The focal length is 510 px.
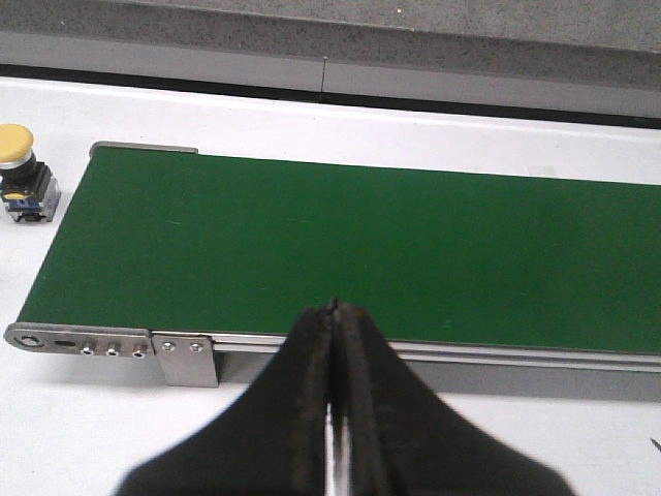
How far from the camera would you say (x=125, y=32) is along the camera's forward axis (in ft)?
1.603

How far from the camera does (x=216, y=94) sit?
1.804 ft

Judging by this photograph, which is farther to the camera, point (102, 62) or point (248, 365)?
point (102, 62)

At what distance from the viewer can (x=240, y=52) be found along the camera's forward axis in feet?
1.655

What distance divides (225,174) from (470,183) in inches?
7.32

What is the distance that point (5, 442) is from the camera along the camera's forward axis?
308mm

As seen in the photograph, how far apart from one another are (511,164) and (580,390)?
9.13 inches

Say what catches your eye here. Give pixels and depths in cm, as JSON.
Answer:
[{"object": "yellow button", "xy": [21, 171], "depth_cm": 37.8}]

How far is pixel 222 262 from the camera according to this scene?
0.324 metres

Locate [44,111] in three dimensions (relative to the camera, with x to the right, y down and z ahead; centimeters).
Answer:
(-28.1, -11.2, 50.0)

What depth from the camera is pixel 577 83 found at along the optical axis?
0.524 meters

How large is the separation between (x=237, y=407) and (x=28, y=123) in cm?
50.9

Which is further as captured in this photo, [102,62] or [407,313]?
[102,62]

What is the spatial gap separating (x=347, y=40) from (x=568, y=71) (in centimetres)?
22.5

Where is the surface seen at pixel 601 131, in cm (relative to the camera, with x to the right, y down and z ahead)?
(29.6, -10.2, 56.0)

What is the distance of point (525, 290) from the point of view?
0.331 meters

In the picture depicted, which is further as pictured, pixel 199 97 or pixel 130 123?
pixel 199 97

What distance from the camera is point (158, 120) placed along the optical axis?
0.507 m
